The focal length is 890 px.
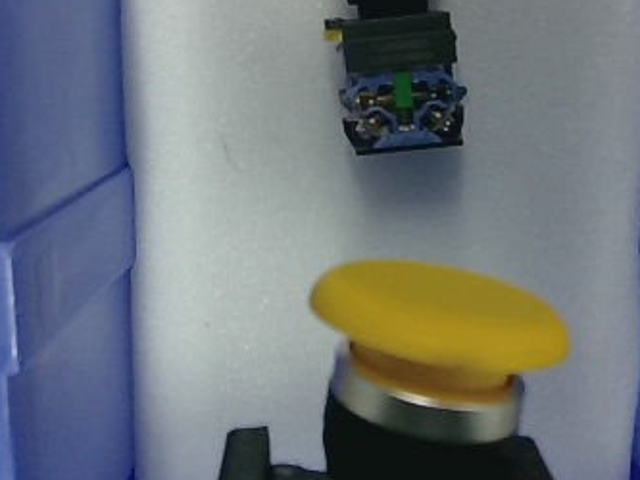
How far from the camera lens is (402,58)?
9.97 inches

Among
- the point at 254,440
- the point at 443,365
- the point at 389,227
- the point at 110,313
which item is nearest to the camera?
the point at 443,365

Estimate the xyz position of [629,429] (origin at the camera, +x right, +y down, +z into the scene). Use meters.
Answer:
(0.106, 0.064, 0.310)

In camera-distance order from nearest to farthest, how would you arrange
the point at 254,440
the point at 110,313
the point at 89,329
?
the point at 254,440, the point at 89,329, the point at 110,313

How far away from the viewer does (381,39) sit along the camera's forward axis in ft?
0.83

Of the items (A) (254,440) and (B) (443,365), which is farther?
(A) (254,440)

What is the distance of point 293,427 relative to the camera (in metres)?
0.31

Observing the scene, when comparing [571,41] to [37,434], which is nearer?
[37,434]

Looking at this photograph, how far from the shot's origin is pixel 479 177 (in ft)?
0.96

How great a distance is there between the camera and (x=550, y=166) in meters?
0.29

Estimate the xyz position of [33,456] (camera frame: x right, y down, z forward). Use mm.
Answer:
(-67, 50, 214)

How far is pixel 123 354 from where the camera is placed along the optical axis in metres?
0.29

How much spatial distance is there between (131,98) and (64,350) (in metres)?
0.09

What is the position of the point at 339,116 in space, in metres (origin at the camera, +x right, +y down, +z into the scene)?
(0.006, -0.040, 0.288)

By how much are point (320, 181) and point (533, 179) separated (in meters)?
0.07

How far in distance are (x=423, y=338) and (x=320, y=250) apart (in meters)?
0.17

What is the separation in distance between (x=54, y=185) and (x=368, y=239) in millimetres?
111

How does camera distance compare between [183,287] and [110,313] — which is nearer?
[110,313]

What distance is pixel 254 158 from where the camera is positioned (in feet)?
0.96

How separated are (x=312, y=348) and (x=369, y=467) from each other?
0.17 meters

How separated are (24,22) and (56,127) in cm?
3.2

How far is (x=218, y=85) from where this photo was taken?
0.938 feet

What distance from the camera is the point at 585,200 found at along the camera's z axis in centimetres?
29.4
